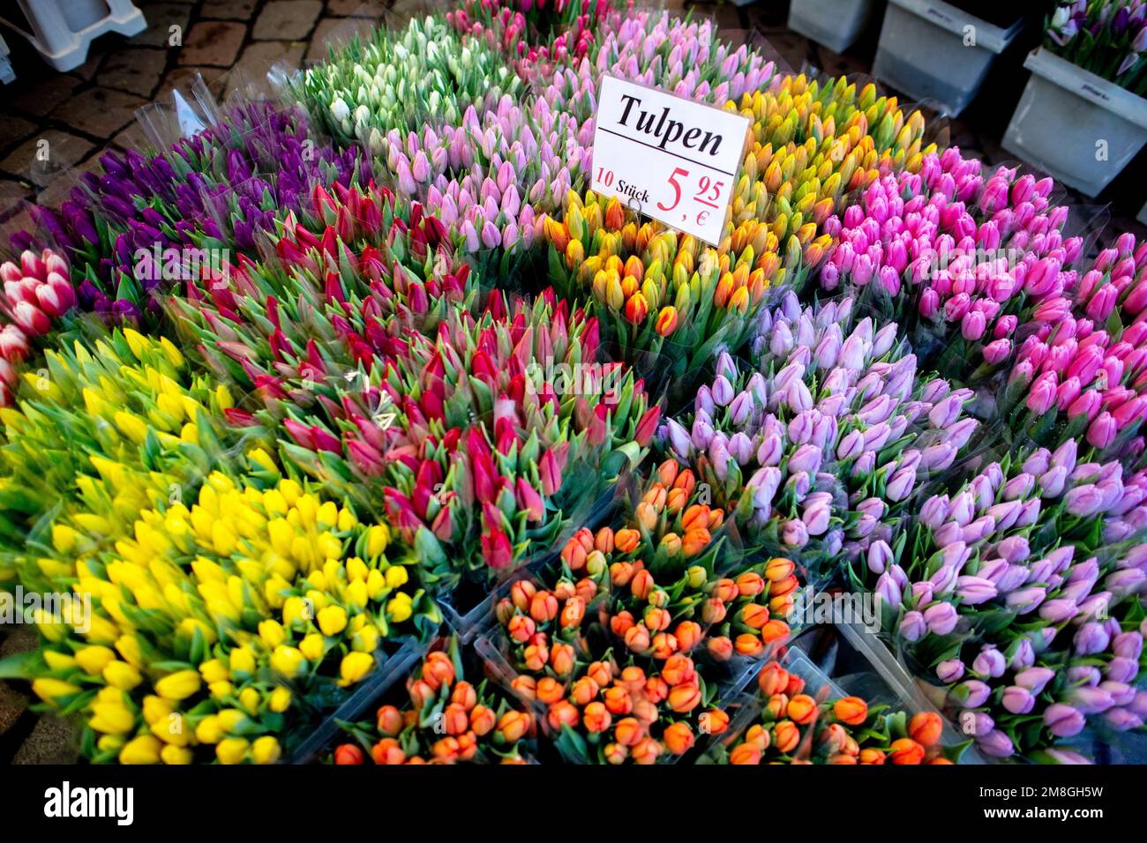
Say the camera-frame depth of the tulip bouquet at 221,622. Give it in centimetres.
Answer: Its depth is about 80.4 cm.
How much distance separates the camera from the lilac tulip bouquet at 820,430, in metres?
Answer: About 0.964 m from the camera.
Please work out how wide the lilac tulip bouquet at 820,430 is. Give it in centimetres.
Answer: Best guess: 33.6 cm.
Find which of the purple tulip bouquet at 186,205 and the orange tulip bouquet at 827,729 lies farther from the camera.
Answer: It's the purple tulip bouquet.
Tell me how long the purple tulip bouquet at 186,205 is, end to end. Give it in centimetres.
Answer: 47.9 cm, roughly.
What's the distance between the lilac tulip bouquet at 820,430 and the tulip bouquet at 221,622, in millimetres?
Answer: Close to 623 mm.
